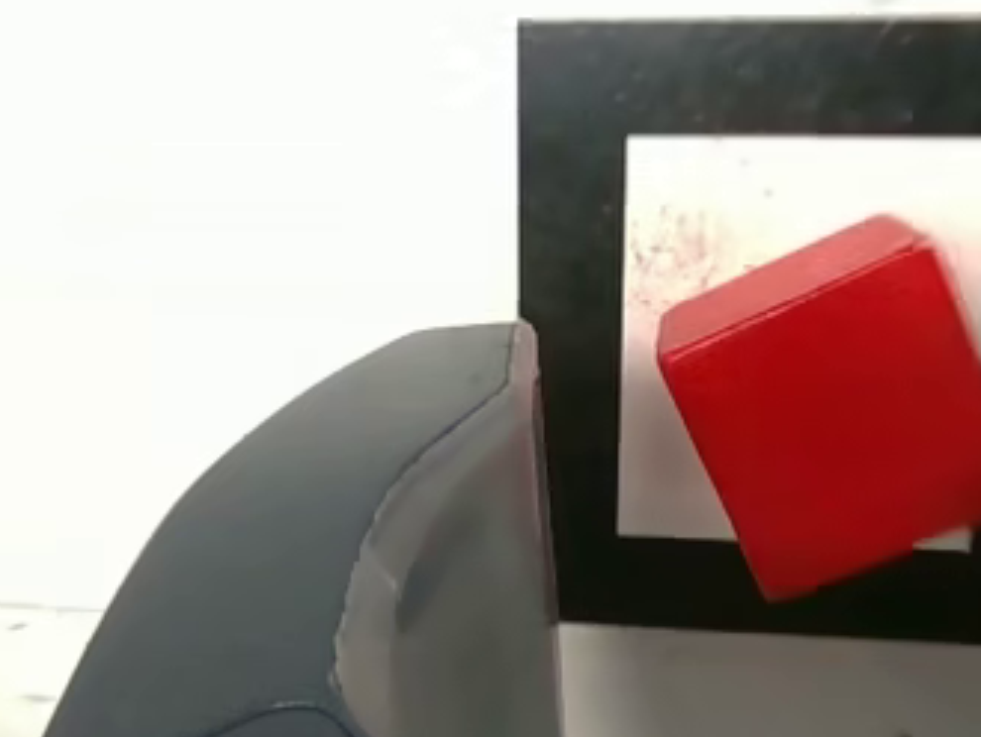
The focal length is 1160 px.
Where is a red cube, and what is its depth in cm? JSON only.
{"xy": [824, 375], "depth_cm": 16.2}
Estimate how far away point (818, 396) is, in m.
0.163
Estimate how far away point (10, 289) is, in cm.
21.3
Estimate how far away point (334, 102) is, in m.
0.195
